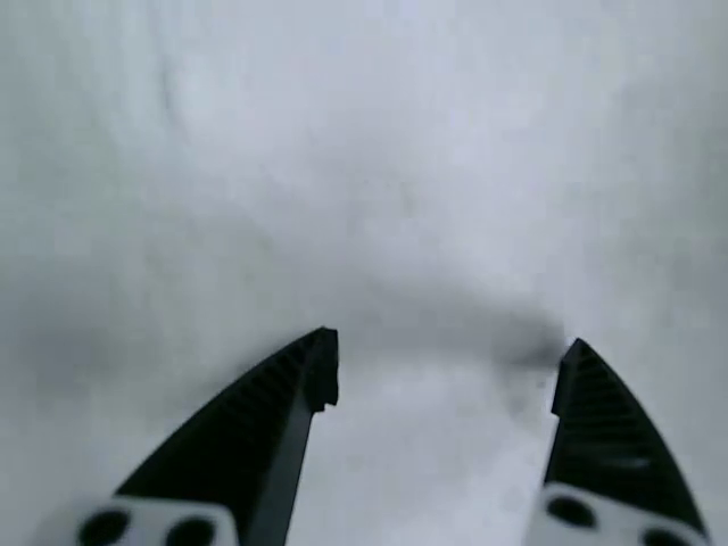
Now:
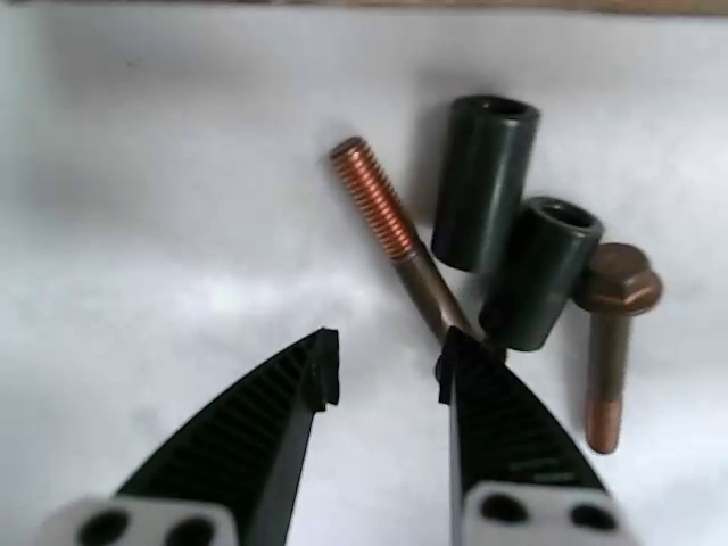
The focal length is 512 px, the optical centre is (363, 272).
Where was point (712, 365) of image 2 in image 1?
out of view
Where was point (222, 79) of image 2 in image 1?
out of view
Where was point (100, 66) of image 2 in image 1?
out of view
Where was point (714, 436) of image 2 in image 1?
out of view
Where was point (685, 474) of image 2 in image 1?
out of view
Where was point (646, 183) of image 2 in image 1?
out of view
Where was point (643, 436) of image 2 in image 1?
out of view
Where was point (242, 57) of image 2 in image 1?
out of view
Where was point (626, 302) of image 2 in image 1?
out of view
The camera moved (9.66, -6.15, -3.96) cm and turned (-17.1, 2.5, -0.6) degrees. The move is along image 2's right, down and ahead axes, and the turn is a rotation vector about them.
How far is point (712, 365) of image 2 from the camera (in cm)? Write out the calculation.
Match in image 1: out of view, so can't triangulate
Estimated depth ≈ 15.0 cm
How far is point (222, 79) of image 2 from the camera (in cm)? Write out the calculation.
Match in image 1: out of view, so can't triangulate
Estimated depth ≈ 11.0 cm
